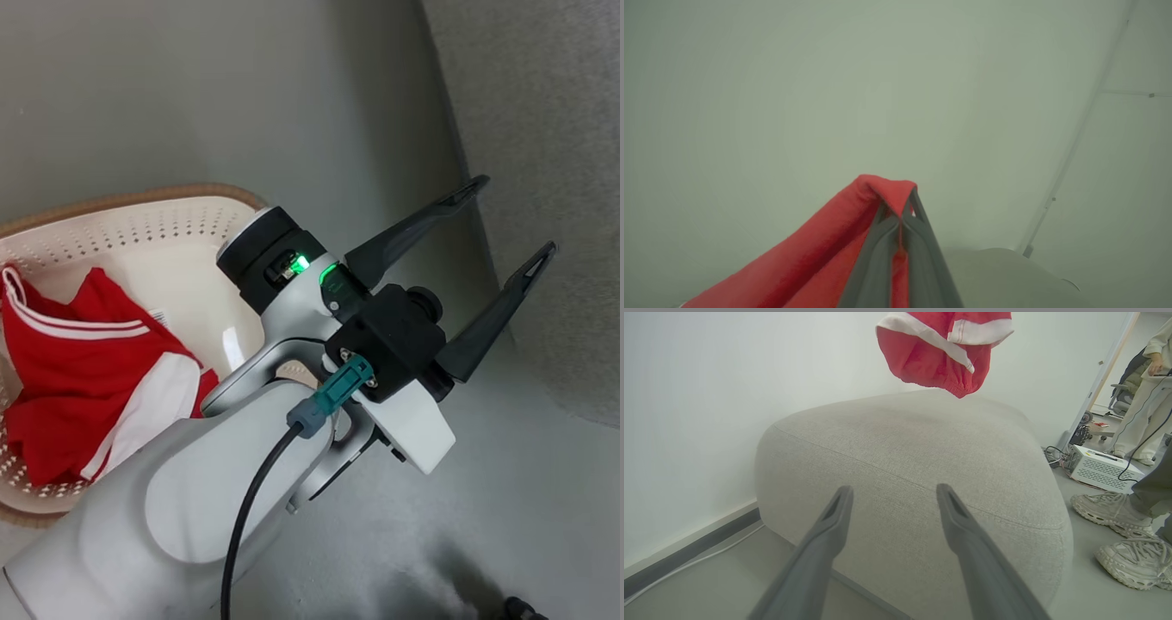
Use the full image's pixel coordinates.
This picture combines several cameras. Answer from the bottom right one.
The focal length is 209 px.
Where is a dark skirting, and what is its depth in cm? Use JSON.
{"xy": [687, 552], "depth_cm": 45.8}
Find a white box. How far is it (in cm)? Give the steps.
Position in the image: (1104, 467)
Opposite edges: (1097, 488), (1108, 455)
Size in pixels = √((1108 - 1097)² + (488 - 455)²) = 35 px
Real size ≈ 18.8 cm
Depth = focal length × real size / size in pixels = 209 × 18.8 / 35 = 112.3 cm
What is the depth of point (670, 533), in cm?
42.3
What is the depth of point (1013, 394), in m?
1.255
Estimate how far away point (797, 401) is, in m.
0.586
